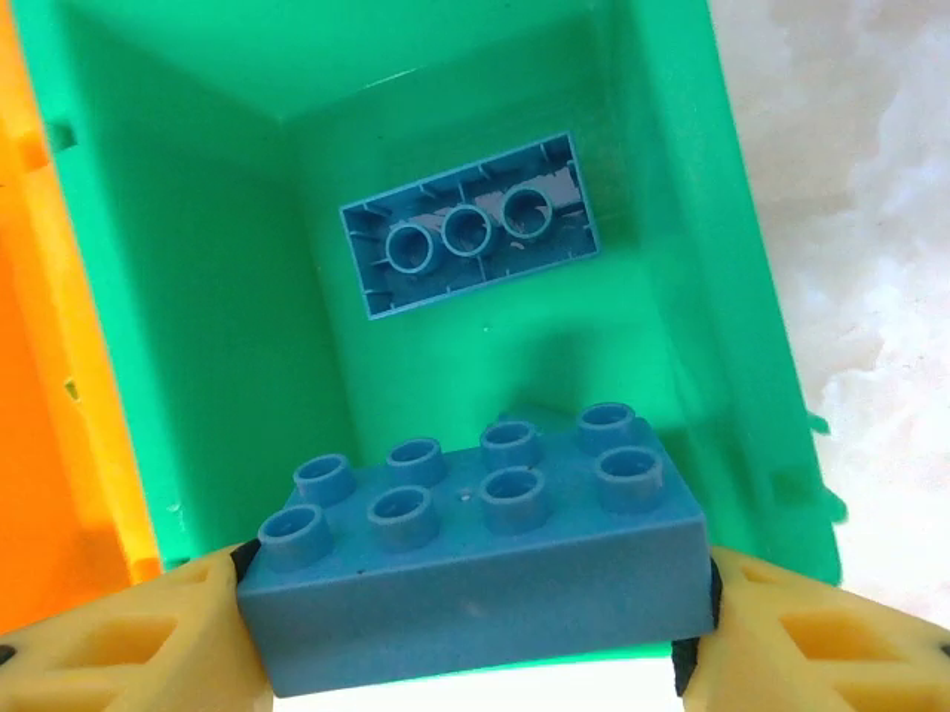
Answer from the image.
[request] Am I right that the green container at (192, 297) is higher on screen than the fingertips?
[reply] Yep.
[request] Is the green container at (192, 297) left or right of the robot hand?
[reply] Should be left.
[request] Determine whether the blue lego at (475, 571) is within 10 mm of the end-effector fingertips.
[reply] nope
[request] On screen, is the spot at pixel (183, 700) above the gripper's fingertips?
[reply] Nope.
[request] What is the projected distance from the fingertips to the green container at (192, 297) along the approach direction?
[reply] Approx. 5.2 cm.
